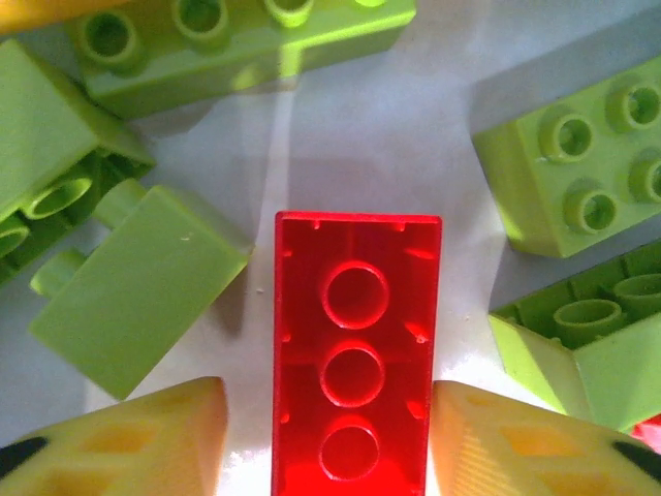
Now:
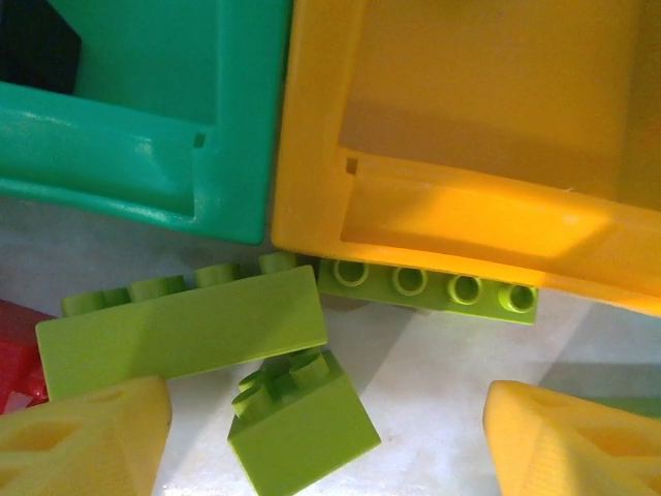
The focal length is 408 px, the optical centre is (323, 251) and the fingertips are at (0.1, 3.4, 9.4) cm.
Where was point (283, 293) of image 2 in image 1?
out of view
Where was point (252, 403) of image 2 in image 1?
[48, 275]
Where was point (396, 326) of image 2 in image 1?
[259, 120]
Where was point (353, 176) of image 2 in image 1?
out of view
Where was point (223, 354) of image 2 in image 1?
out of view
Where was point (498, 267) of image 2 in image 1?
out of view
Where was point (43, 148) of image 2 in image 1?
out of view
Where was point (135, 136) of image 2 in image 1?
out of view
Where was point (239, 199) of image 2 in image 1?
out of view
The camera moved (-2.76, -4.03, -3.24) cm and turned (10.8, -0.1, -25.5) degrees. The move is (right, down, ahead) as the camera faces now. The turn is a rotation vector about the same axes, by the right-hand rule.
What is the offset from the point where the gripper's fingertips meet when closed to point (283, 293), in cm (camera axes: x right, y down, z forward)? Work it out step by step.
Same point in image 1: out of view, so can't triangulate
Depth: about 9.7 cm
Right of the camera = (x - centre x) * depth / focal length = (283 - 323) * 9.7 / 408 = -1.0 cm
Down from the camera = (y - centre y) * depth / focal length = (293 - 251) * 9.7 / 408 = 1.0 cm
Offset = (right, down, depth) - fingertips = (-1.0, 1.0, 9.7) - (0.1, 3.4, 9.4) = (-1.1, -2.4, 0.3) cm
Is that point where the fingertips would close? no
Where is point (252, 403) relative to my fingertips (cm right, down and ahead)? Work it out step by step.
Same point in image 1: (48, 275)
Lens distortion: small
Without the rotation = (48, 275) rotated by (-10.8, 0.1, 25.5) degrees = (49, 229)
Parallax in x = 49 - 252 = -203 px
Pixels from centre = 49 - 323 = -274 px
Depth = (focal length * move right - pixels from centre * move ahead) / parallax = (408 * (-2.76) - (-274) * (-3.24)) / (-203) = (-1126.08 - 887.76) / (-203) = -2013.84 / (-203) = 9.9 cm
Right of the camera = (x - centre x) * depth / focal length = (252 - 323) * 9.9 / 408 = -1.7 cm
Down from the camera = (y - centre y) * depth / focal length = (403 - 251) * 9.9 / 408 = 3.7 cm
Offset = (right, down, depth) - fingertips = (-1.7, 3.7, 9.9) - (0.1, 3.4, 9.4) = (-1.8, 0.3, 0.5) cm
Is that point where the fingertips would close? yes
